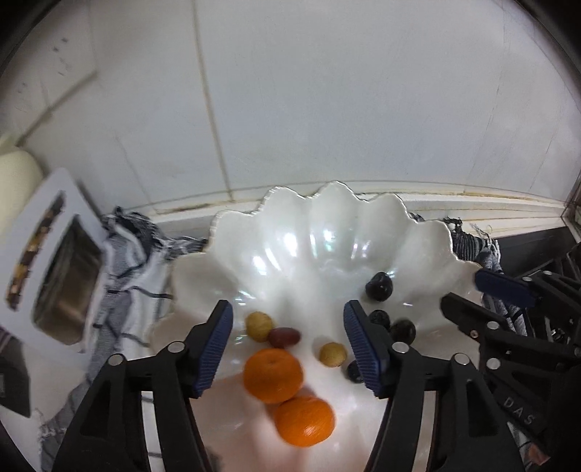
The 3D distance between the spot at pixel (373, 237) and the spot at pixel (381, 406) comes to 0.170 meters.
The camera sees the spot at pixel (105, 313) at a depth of 0.180 meters.
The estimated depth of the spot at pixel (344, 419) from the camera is 0.137 meters.
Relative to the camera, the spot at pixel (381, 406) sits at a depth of 0.141 meters.
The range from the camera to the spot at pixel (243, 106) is 0.169 meters.
